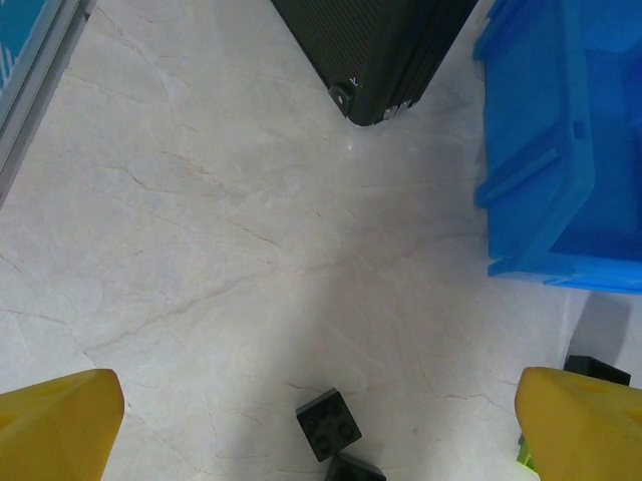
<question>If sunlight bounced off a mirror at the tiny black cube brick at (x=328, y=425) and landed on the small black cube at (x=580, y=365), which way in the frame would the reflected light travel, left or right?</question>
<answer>Right</answer>
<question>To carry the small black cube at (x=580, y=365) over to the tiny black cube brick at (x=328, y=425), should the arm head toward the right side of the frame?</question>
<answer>No</answer>
